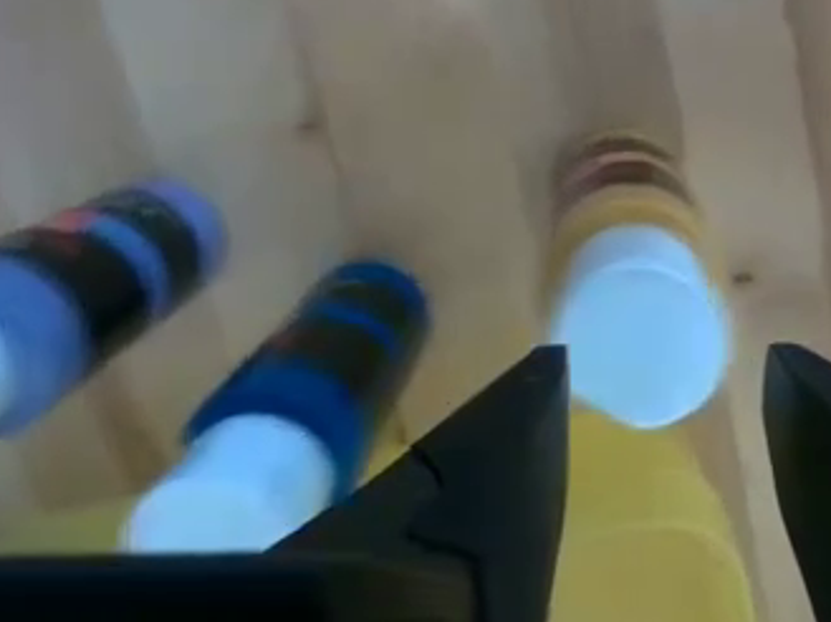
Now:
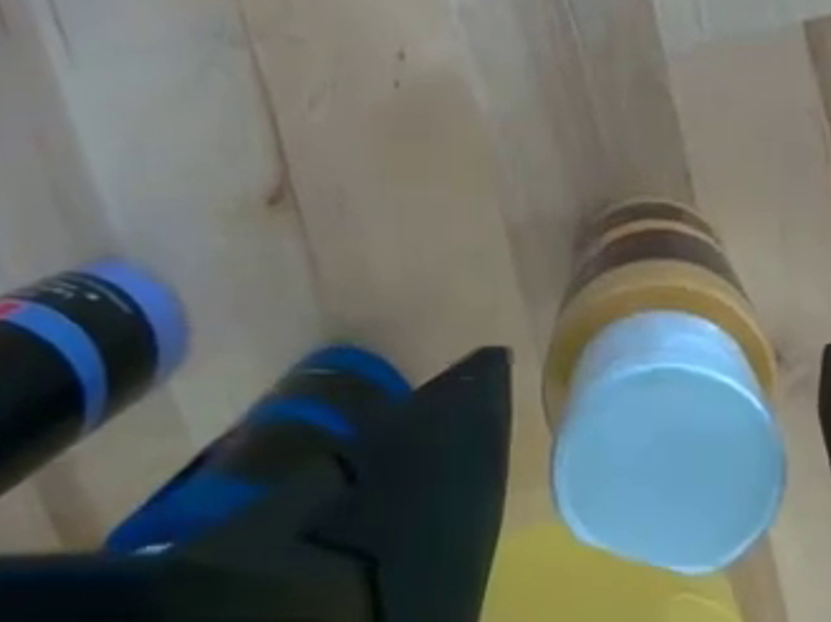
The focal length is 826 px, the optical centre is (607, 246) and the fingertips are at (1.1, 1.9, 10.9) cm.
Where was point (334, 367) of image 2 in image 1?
[365, 280]
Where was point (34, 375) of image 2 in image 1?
[111, 278]
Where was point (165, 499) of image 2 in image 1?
[244, 379]
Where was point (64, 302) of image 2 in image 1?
[128, 216]
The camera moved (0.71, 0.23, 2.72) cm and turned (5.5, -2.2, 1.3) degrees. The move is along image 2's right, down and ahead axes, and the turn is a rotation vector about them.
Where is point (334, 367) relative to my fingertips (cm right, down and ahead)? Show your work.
Match in image 1: (365, 280)
Lens distortion: small
Corrected for the turn = (365, 280) rotated by (-5.5, 2.2, -1.3) degrees = (399, 364)
Disparity in x = 399 - 334 = 65 px
Pixels from centre = 399 - 607 = -208 px
Depth = (focal length * move right - pixels from centre * move ahead) / disparity = (826 * 0.71 - (-208) * 2.72) / 65 = (586.46 - (-565.76)) / 65 = 1152.22 / 65 = 17.7 cm
Right of the camera = (x - centre x) * depth / focal length = (334 - 607) * 17.7 / 826 = -5.8 cm
Down from the camera = (y - centre y) * depth / focal length = (367 - 246) * 17.7 / 826 = 2.6 cm
From the fingertips = (right, down, depth) - fingertips = (-5.8, 2.6, 17.7) - (1.1, 1.9, 10.9) = (-6.9, 0.7, 6.8) cm
Would the fingertips close on that exact spot? no
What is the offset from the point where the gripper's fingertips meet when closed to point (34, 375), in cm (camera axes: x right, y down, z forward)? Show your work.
Match in image 1: (111, 278)
Lens distortion: small
Corrected for the turn = (111, 278) rotated by (-5.5, 2.2, -1.3) degrees = (151, 367)
Disparity in x = 151 - 34 = 117 px
Pixels from centre = 151 - 607 = -456 px
Depth = (focal length * move right - pixels from centre * move ahead) / disparity = (826 * 0.71 - (-456) * 2.72) / 117 = (586.46 - (-1240.32)) / 117 = 1826.78 / 117 = 15.6 cm
Right of the camera: about -11.0 cm
Down from the camera: about 2.5 cm
From the fingertips = (right, down, depth) - fingertips = (-11.0, 2.5, 15.6) - (1.1, 1.9, 10.9) = (-12.1, 0.6, 4.7) cm
Would the fingertips close on that exact spot? no
